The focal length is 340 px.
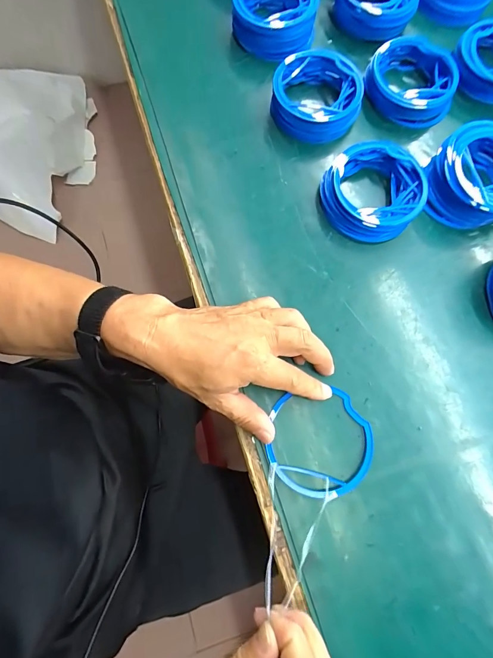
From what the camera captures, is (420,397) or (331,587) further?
(420,397)

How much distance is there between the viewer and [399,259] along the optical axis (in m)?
0.344

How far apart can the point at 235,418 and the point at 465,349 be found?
234 mm

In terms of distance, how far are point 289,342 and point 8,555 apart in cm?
23.9

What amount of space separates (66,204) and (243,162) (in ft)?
3.298

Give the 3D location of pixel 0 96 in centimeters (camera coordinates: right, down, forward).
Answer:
(-76.5, -72.2, 104.5)

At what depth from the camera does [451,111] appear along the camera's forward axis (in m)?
0.409

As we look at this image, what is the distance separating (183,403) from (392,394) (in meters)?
0.317

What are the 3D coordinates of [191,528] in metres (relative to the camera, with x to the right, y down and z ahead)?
(-0.084, 0.305, 0.515)

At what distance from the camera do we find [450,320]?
334 mm

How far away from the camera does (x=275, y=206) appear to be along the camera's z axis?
35.8cm

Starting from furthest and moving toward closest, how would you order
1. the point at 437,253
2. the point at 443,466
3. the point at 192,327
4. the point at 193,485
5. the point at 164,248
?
the point at 164,248
the point at 193,485
the point at 437,253
the point at 443,466
the point at 192,327

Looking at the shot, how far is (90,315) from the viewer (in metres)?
0.274

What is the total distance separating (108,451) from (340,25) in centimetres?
59.2

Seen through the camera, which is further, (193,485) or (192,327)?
(193,485)

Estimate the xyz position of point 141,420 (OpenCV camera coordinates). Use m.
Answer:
(-0.142, 0.124, 0.454)

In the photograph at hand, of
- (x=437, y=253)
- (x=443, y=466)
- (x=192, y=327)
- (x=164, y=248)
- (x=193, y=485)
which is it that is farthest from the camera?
(x=164, y=248)

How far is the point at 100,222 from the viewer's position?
103.5 centimetres

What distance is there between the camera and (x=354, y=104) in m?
0.363

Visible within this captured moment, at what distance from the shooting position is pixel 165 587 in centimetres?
46.7

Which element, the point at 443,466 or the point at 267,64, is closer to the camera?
the point at 443,466

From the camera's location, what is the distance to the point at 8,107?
3.468 ft

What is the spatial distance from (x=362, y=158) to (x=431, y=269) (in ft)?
0.454
